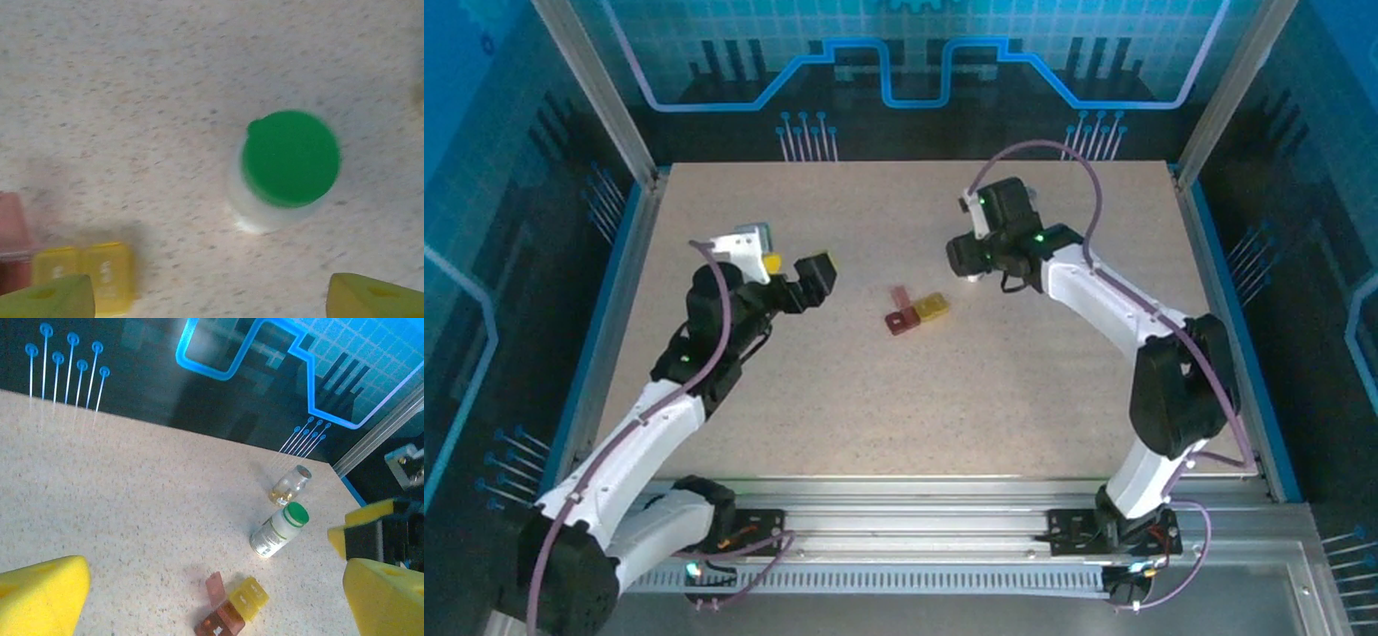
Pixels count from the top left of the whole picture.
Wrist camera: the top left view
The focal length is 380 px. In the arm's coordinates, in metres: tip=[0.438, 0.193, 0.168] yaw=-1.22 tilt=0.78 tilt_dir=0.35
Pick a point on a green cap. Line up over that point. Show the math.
Green cap: at (284, 169)
Spot straight below the gripper: (207, 282)
Gap right in the picture ≈ 0.031 m
Gap up in the picture ≈ 0.045 m
Picture right, in the arm's axes = (cos(yaw), sin(yaw)) = (cos(-1.22), sin(-1.22)) = (0.344, -0.939)
Picture up, in the arm's axes = (-sin(yaw), cos(yaw)) = (0.939, 0.344)
Move = gap right × picture right + gap up × picture up = 0.031 × (0.344, -0.939) + 0.045 × (0.939, 0.344) = (0.053, -0.014) m
Target = tip + move = (0.438, 0.193) + (0.053, -0.014) = (0.491, 0.179) m
Distance to move = √(0.053² + (-0.014)²) = 0.055 m
Lined up before the move (within 0.02 m)? 0.055 ≥ 0.02, so no
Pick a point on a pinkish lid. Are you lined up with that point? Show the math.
Pinkish lid: at (2, 220)
Spot straight below the gripper: (207, 282)
Gap right in the picture ≈ -0.121 m
Gap up in the picture ≈ 0.036 m
Picture right, in the arm's axes = (cos(yaw), sin(yaw)) = (cos(-1.22), sin(-1.22)) = (0.344, -0.939)
Picture up, in the arm's axes = (-sin(yaw), cos(yaw)) = (0.939, 0.344)
Move = gap right × picture right + gap up × picture up = -0.121 × (0.344, -0.939) + 0.036 × (0.939, 0.344) = (-0.008, 0.126) m
Target = tip + move = (0.438, 0.193) + (-0.008, 0.126) = (0.430, 0.319) m
Distance to move = √((-0.008)² + 0.126²) = 0.126 m
Lined up (within 0.02 m)? 0.126 ≥ 0.02, so no
